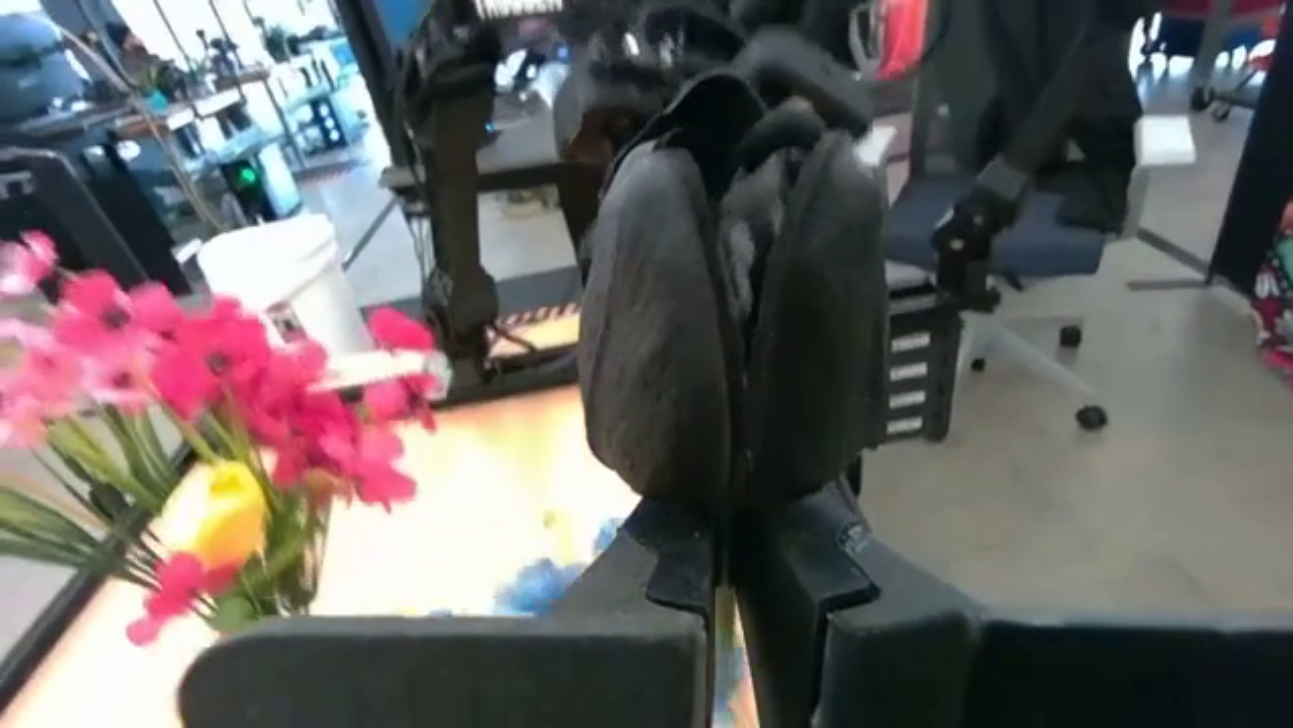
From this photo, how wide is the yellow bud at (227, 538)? 2.5 centimetres.
